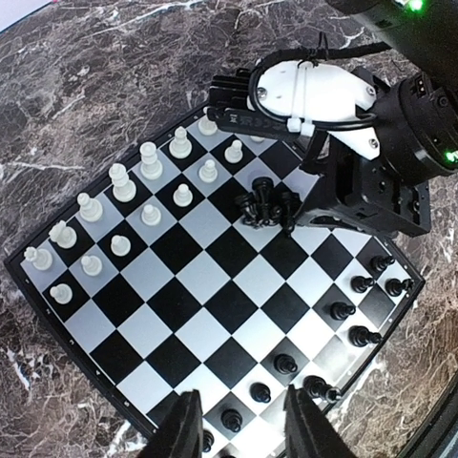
What is the distance that the fingertips are from the small black pawn seen at [360, 334] (mm)? No need to be exact.
about 196 mm

Camera view: the board seen at [211, 295] left or right of the gripper?
left

How far ahead, along the approach direction, is the board seen at [211, 295] from the gripper fingers (mm)? No need to be exact.
about 149 mm

